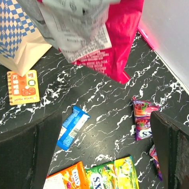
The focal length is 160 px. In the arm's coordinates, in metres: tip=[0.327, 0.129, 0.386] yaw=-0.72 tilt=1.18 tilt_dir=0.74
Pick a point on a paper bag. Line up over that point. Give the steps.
Paper bag: at (8, 31)
Going straight down, the gripper lands at: (78, 132)
Error right in the picture ~ -0.173 m
Error up in the picture ~ 0.200 m
Picture right, in the arm's axes = (cos(yaw), sin(yaw)) = (cos(-0.72), sin(-0.72)) = (0.752, -0.659)
Picture up, in the arm's axes = (-sin(yaw), cos(yaw)) = (0.659, 0.752)
Move = error right * picture right + error up * picture up = -0.173 * (0.752, -0.659) + 0.200 * (0.659, 0.752) = (0.002, 0.264) m
Goal = tip + move = (0.327, 0.129) + (0.002, 0.264) = (0.329, 0.393) m
Length of the move = sqrt(0.002**2 + 0.264**2) = 0.264 m
Lined up already (within 0.02 m)? 0.264 >= 0.02, so no
